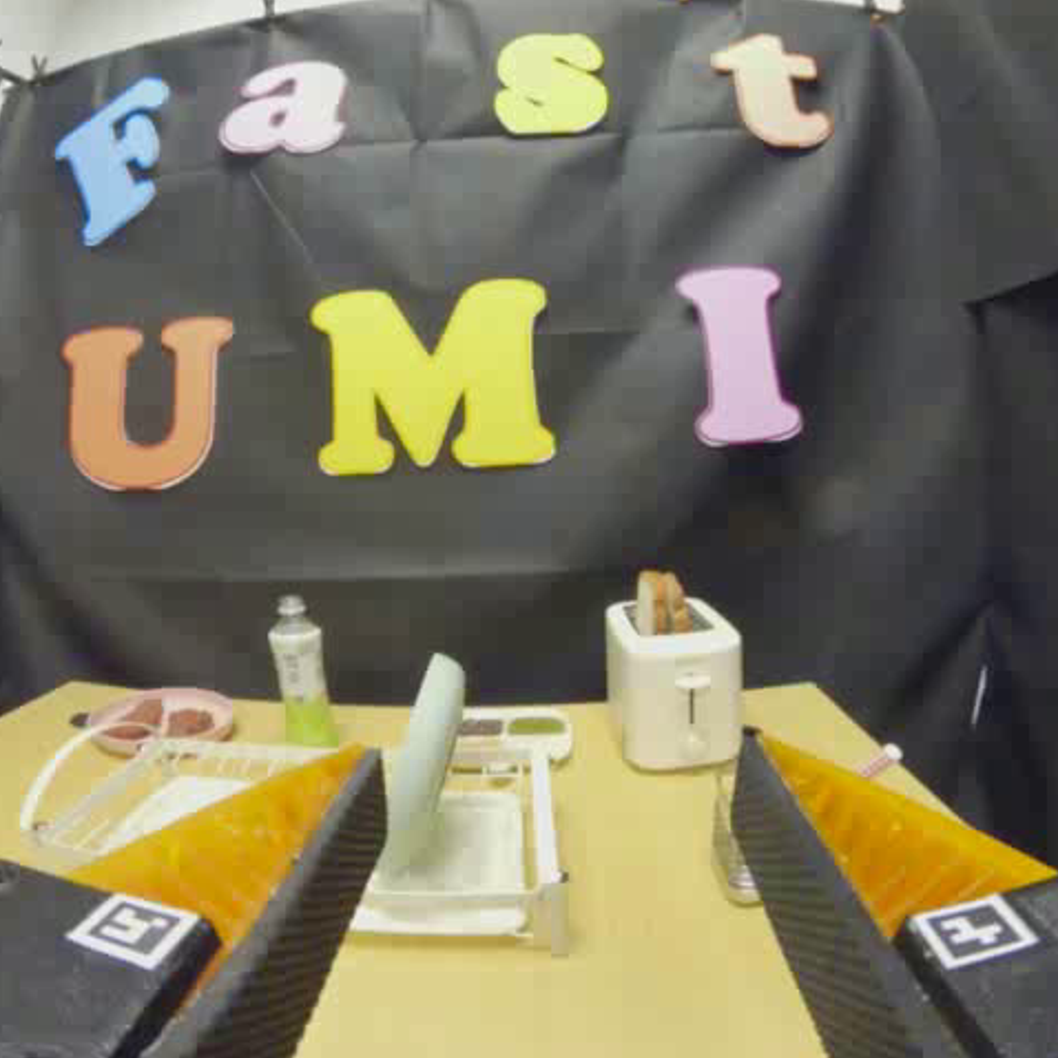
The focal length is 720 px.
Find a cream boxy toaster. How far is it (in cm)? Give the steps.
Position in the image: (678, 685)
Endpoints: (608, 688), (741, 681)
Apparent size = √((741 - 608)² + (688 - 681)²) = 133 px
Actual size ≈ 13.6 cm
Depth = focal length × actual size / apparent size = 720 × 13.6 / 133 = 73.6 cm
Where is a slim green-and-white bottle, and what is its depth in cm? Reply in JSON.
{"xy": [299, 673], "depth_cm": 75.8}
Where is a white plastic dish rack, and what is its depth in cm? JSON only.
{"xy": [490, 868], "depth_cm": 48.7}
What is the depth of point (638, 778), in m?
0.68
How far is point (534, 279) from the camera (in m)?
1.06
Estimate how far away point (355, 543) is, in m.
1.01
